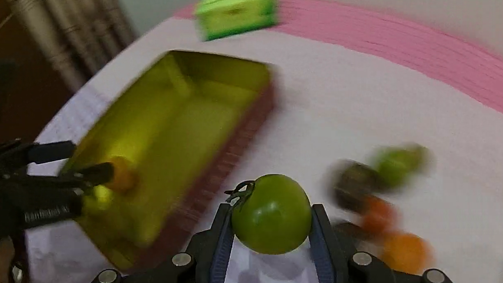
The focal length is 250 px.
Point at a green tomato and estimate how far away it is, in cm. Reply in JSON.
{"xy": [270, 216], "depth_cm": 9.8}
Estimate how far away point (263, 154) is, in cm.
24.7
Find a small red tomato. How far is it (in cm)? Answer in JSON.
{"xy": [380, 216], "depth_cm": 16.7}
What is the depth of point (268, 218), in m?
0.10
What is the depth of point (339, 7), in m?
0.41
